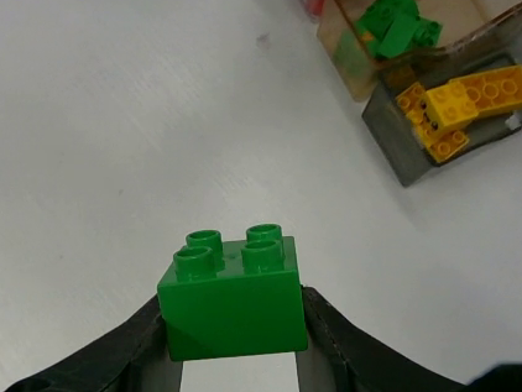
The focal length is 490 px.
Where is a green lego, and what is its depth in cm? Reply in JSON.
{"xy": [230, 296], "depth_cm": 11.7}
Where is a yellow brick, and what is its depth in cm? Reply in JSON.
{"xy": [499, 92], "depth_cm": 38.9}
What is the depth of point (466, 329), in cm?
36.9
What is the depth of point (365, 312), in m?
0.37
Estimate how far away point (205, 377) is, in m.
0.36
